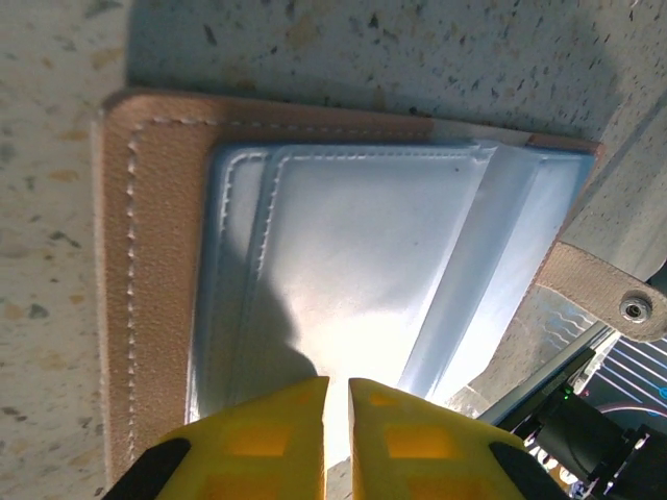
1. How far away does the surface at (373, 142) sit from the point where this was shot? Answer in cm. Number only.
7.6
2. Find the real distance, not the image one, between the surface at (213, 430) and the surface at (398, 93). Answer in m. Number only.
0.067
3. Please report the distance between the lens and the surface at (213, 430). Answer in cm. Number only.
6.6
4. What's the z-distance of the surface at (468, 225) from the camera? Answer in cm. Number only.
11.0
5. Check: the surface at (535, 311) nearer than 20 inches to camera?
Yes
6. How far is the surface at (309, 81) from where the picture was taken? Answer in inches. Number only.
2.4
